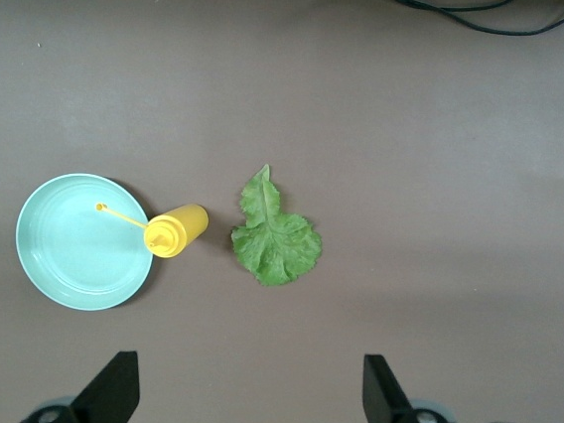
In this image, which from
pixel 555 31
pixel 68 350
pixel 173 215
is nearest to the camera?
pixel 173 215

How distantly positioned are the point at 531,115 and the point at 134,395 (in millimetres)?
600

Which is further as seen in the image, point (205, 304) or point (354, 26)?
point (205, 304)

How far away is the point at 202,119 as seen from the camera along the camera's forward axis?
1.787 feet

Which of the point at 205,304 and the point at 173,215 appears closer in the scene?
the point at 173,215

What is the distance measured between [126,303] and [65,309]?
97 mm

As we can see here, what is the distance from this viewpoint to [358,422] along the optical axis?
1.929ft

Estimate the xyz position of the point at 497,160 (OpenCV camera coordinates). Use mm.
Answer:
(305, -72, 544)

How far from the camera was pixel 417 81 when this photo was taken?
1.756 ft

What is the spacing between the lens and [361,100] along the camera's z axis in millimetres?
539

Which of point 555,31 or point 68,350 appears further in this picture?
point 68,350

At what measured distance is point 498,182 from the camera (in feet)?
1.796

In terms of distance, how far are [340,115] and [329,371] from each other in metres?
0.381

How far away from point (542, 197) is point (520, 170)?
2.02 inches

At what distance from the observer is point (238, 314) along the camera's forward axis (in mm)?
573

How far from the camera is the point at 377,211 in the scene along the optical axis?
1.818 ft

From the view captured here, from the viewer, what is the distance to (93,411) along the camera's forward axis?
0.112m

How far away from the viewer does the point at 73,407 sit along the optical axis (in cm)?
11.2

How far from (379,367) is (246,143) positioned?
45.0 centimetres

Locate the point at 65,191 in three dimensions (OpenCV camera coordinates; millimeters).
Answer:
(-312, -29, 547)

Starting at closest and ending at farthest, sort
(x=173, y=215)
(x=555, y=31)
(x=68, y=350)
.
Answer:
(x=173, y=215) → (x=555, y=31) → (x=68, y=350)

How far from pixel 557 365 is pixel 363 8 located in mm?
597

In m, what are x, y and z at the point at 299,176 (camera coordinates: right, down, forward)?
(0.024, -0.050, 0.551)
